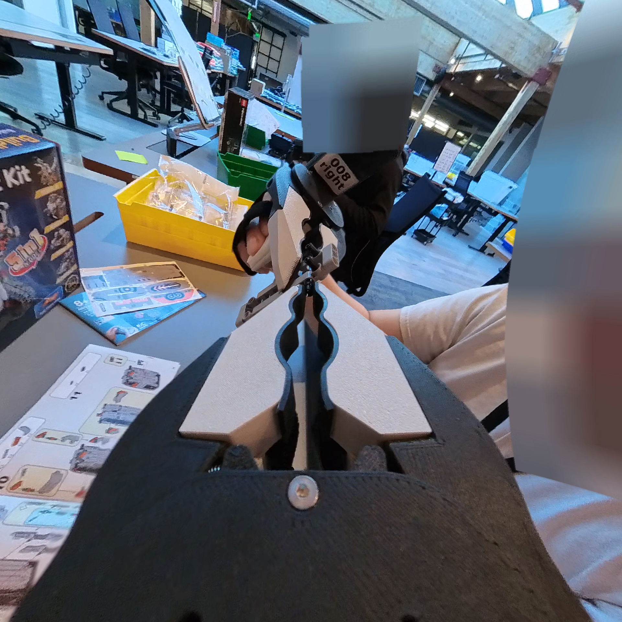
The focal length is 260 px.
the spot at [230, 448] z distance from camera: 0.06 metres
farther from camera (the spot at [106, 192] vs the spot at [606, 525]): the spot at [106, 192]
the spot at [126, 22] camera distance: 3.92 metres
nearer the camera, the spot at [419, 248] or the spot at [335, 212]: the spot at [335, 212]
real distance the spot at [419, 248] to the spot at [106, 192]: 3.83 metres
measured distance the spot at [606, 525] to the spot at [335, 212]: 0.36 metres
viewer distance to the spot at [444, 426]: 0.07 metres
